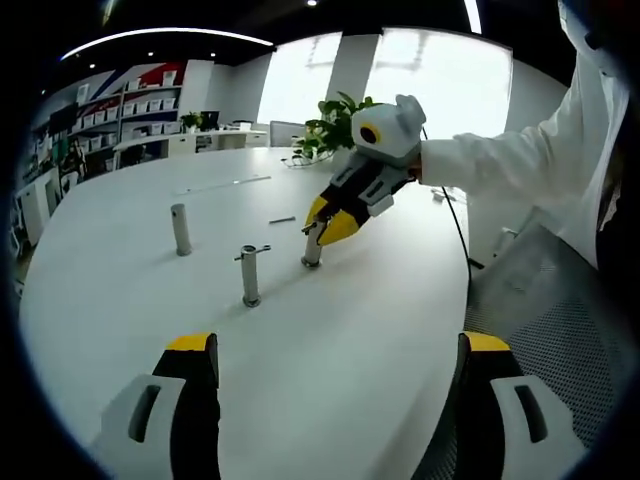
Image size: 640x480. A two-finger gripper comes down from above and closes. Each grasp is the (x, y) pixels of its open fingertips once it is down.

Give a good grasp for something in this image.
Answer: [[239, 262], [263, 291]]

